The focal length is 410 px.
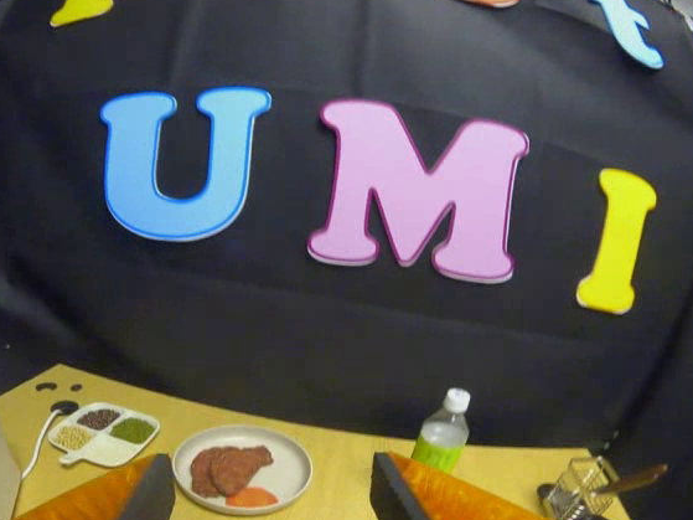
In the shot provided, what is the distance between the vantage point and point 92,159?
25.58 inches

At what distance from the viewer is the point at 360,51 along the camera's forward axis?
60.0 centimetres

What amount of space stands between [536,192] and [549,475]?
1.741 ft

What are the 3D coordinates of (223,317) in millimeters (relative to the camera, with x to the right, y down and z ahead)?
(-212, 112, 676)

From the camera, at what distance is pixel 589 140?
1.980ft

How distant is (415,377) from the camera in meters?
0.668

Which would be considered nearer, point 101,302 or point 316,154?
point 316,154

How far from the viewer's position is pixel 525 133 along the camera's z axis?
0.606 metres

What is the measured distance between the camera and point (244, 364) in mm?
687

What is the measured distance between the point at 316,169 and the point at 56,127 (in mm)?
560

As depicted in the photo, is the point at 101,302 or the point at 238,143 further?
the point at 101,302

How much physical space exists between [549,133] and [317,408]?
0.694 m

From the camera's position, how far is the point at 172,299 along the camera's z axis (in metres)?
0.680

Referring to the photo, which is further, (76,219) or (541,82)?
(76,219)

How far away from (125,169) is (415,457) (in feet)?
2.319

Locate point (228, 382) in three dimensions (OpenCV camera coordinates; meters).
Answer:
(-0.214, 0.259, 0.695)

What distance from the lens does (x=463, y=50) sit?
593mm

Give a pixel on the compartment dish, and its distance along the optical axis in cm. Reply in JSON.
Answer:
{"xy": [105, 434], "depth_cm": 47.7}
